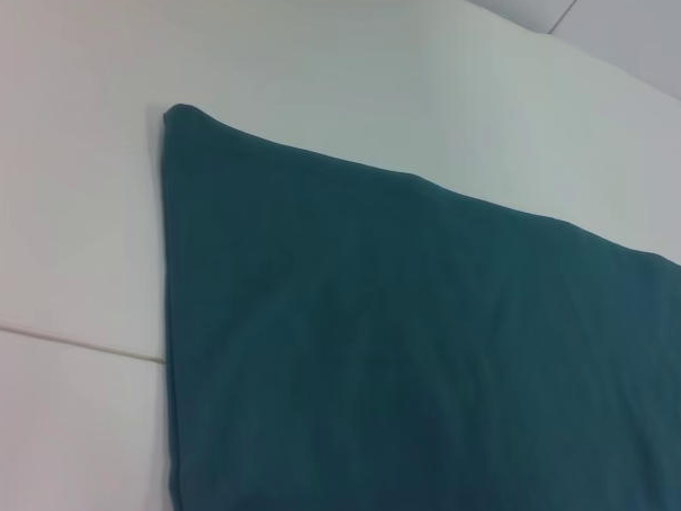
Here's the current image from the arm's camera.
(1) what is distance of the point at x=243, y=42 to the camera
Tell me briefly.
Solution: The point at x=243, y=42 sits about 19.6 inches away.
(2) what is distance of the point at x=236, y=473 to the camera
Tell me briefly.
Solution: The point at x=236, y=473 sits about 10.9 inches away.
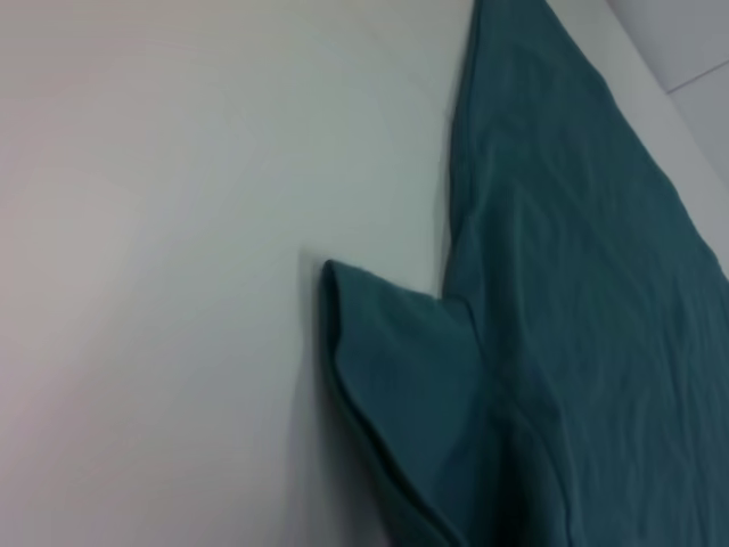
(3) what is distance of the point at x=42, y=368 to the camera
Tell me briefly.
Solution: The point at x=42, y=368 sits about 5.9 inches away.
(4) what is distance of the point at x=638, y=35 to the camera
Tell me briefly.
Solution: The point at x=638, y=35 sits about 34.9 inches away.
